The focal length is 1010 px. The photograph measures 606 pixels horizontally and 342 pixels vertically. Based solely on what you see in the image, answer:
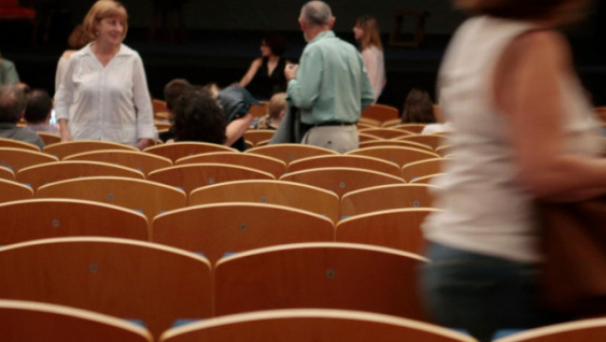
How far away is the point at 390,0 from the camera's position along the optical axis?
17589 mm

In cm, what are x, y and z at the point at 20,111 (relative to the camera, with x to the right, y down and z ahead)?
(-146, -31, 530)

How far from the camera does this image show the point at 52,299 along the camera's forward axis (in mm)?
2256

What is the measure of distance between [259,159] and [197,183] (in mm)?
543

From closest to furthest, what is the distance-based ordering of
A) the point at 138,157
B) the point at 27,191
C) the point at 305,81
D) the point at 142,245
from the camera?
1. the point at 142,245
2. the point at 27,191
3. the point at 138,157
4. the point at 305,81

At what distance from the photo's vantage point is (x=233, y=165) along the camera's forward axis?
4163mm

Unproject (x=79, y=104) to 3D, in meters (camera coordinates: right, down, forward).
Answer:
(-1.22, -0.36, 5.57)

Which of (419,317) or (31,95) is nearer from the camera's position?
(419,317)

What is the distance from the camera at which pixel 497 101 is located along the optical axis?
175 cm

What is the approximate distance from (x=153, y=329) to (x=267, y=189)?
3.77 ft

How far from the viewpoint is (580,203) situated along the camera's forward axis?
172 cm

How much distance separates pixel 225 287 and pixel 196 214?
66 centimetres

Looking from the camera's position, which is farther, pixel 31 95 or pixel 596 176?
pixel 31 95

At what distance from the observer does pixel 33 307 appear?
5.16 ft

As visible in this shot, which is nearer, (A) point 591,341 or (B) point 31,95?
(A) point 591,341

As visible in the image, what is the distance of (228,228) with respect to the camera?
2897mm

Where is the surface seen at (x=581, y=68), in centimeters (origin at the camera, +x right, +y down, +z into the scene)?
(349, -129, 1260)

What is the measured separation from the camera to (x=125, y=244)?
7.24ft

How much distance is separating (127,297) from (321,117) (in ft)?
11.2

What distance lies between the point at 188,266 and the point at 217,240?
684 millimetres

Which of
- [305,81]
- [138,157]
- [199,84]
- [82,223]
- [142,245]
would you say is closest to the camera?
[142,245]

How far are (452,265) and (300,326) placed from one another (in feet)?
1.34

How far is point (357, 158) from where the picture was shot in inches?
176
